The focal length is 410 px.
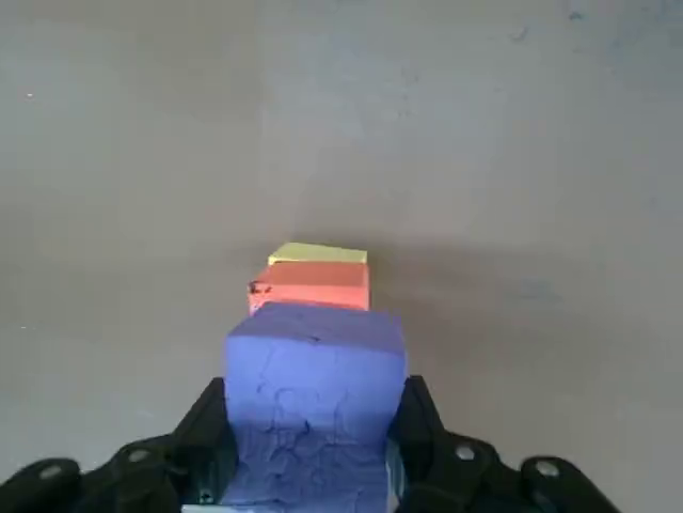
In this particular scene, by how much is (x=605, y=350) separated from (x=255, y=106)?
0.324 meters

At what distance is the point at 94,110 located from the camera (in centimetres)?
31.6

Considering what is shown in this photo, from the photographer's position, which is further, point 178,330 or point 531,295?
point 178,330

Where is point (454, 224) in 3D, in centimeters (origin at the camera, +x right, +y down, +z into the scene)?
(8.1, -2.7, 30.8)

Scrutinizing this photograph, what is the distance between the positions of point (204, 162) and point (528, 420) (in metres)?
0.330

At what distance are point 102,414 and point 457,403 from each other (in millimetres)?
314

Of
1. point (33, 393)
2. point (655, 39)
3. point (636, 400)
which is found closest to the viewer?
point (655, 39)

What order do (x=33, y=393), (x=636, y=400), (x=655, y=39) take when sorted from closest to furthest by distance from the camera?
(x=655, y=39) < (x=636, y=400) < (x=33, y=393)

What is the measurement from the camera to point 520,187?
0.978 feet

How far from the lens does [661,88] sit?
0.908ft

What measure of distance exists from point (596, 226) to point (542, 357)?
108 millimetres

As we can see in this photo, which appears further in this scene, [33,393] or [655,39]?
[33,393]

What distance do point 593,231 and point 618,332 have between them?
3.25 inches

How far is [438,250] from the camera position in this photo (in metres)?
0.313

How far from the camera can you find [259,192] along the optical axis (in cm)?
31.7

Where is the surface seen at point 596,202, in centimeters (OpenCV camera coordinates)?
(18.1, -4.2, 29.5)

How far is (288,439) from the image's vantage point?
11.5cm

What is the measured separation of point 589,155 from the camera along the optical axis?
11.39 inches

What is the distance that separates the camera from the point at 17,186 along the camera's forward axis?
0.334m

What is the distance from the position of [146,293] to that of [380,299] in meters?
0.194

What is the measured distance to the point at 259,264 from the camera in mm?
328

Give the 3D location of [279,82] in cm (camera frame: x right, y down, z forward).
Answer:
(-4.8, -12.9, 29.9)
